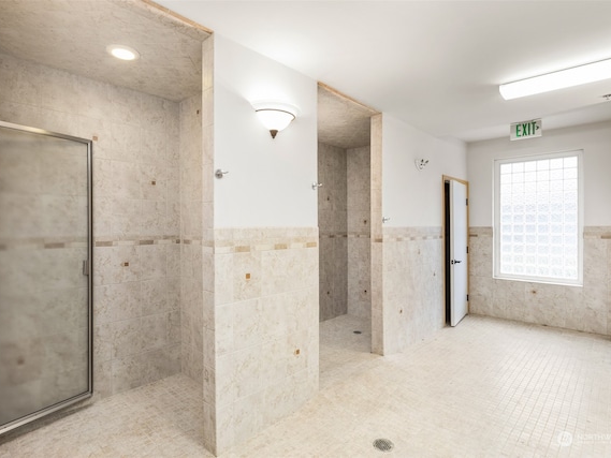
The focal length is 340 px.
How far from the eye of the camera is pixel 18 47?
6.81ft

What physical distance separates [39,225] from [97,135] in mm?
813

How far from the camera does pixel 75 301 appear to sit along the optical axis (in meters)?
2.38

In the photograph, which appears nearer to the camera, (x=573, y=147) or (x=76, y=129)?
(x=76, y=129)

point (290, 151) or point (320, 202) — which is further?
point (320, 202)

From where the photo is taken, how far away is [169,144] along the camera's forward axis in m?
3.01

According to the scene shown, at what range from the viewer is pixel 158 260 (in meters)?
2.92

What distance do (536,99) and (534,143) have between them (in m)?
1.78

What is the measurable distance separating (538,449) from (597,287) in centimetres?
312

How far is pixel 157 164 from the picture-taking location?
292 centimetres

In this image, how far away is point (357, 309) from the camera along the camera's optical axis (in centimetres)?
521

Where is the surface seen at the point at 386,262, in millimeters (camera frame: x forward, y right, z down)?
(3523, 815, 339)

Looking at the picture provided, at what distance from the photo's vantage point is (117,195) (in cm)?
267

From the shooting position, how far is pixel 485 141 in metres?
5.06

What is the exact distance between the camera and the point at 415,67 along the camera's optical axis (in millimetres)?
2502

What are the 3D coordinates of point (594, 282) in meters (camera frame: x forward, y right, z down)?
(4.30, 3.50, 0.65)

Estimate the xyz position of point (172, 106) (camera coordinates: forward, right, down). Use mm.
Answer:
(3035, -1200, -1099)

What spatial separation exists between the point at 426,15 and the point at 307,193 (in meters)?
1.32

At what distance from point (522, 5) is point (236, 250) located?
80.1 inches

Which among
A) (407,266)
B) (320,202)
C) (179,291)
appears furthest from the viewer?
(320,202)

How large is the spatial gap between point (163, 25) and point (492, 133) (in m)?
4.29

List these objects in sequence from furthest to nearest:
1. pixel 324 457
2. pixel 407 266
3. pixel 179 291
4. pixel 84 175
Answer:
pixel 407 266 → pixel 179 291 → pixel 84 175 → pixel 324 457

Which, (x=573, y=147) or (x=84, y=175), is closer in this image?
(x=84, y=175)
